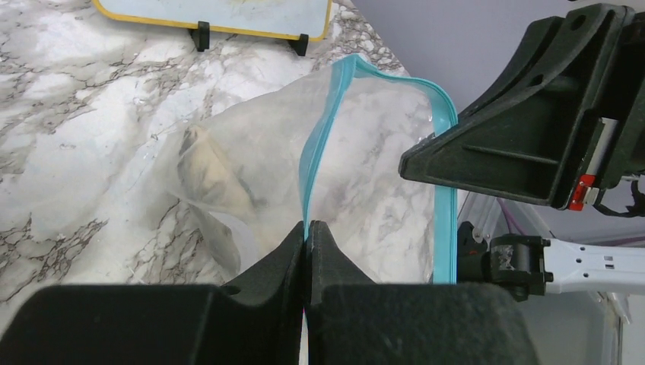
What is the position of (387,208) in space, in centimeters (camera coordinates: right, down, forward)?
(9.8, 3.5, 52.1)

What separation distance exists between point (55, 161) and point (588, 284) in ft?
2.009

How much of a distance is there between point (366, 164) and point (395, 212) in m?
0.090

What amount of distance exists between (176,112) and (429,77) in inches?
20.45

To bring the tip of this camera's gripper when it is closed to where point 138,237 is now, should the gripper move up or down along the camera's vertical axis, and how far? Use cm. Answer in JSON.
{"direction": "down", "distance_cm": 3.3}

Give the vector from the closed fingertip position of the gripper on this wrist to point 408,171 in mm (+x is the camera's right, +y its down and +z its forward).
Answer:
(53, -27, 34)

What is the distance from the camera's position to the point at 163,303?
32 millimetres

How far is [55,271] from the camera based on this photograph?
0.290m

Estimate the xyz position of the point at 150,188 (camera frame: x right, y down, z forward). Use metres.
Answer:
(-0.187, 0.002, 0.349)

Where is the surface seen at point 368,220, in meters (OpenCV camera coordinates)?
(0.064, 0.050, 0.494)

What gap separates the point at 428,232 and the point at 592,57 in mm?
423

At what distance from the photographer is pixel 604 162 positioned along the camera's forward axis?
0.536 feet

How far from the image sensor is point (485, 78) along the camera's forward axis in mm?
633

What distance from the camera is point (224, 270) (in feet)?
1.194

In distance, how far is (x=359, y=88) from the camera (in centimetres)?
56.2

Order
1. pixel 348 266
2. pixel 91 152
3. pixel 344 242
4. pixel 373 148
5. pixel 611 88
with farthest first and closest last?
pixel 373 148, pixel 344 242, pixel 91 152, pixel 611 88, pixel 348 266

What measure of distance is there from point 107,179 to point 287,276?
32.5 cm

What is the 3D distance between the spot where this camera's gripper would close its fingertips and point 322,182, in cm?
32.1

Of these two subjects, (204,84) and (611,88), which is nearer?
(611,88)

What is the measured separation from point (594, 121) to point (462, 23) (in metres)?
0.520

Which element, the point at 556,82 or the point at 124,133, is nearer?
the point at 556,82

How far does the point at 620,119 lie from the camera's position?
0.159 metres

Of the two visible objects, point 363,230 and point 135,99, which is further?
point 363,230

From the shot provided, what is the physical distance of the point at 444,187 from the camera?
0.195 m

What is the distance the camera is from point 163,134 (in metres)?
0.372

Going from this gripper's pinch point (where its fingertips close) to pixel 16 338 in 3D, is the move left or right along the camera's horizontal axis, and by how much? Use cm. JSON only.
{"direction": "left", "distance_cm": 2.2}

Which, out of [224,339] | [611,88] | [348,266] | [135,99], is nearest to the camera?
[224,339]
